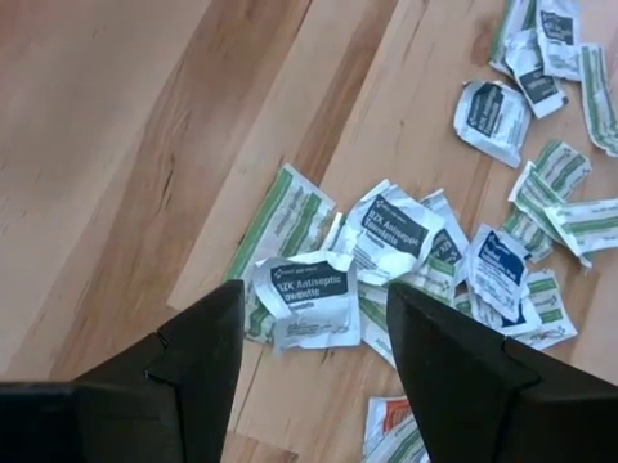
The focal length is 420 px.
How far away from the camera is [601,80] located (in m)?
0.312

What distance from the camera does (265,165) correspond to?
20.1cm

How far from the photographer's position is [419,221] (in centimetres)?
22.8

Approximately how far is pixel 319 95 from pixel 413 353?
16.0cm

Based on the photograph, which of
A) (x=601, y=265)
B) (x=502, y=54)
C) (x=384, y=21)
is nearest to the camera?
(x=384, y=21)

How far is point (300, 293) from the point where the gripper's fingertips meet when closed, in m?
0.087

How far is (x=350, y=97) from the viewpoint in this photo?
225mm

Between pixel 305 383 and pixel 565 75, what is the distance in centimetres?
26.8

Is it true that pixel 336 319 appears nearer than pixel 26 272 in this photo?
No

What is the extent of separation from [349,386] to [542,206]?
0.171m

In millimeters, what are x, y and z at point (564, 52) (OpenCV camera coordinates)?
(173, -122, 295)

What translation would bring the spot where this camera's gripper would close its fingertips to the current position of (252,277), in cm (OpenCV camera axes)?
(-2.8, 0.1, 8.0)

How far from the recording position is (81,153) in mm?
168

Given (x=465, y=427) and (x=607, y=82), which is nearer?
(x=465, y=427)

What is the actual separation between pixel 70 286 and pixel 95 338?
24 millimetres

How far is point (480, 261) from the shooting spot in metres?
0.245

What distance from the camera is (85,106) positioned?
17.0 cm

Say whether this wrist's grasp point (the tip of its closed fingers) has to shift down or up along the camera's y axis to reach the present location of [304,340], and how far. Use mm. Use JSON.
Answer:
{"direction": "down", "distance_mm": 32}

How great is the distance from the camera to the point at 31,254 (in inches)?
6.17

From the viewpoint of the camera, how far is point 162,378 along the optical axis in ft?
0.192

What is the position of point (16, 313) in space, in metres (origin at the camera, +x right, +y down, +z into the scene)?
(-0.113, 0.032, 0.153)

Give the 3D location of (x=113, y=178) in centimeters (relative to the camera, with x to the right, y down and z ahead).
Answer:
(-8.3, -2.3, 17.2)

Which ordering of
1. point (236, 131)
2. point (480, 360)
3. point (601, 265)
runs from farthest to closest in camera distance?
point (601, 265) > point (236, 131) > point (480, 360)

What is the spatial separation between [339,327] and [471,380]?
0.447ft

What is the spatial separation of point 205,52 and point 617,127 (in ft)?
0.977

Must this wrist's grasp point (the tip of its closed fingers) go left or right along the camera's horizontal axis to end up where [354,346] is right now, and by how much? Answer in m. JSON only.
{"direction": "right", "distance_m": 0.020}

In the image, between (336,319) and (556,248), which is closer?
(336,319)
